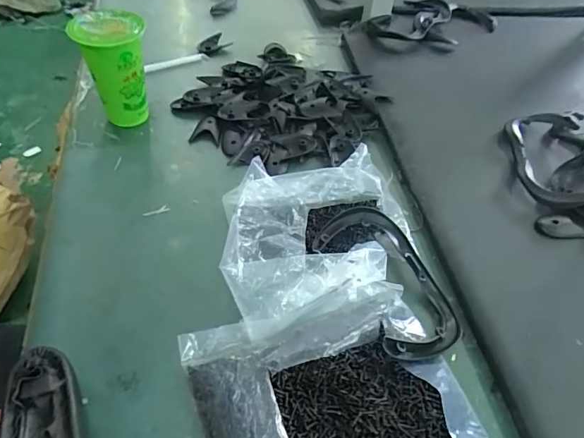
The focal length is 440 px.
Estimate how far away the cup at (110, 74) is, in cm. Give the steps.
Endpoints: (115, 9), (115, 125)
Physical span ≈ 15.2 cm
Span in pixels = 125 - 9 = 116 px
Depth = focal length * physical span / span in pixels = 440 * 15.2 / 116 = 57.7 cm
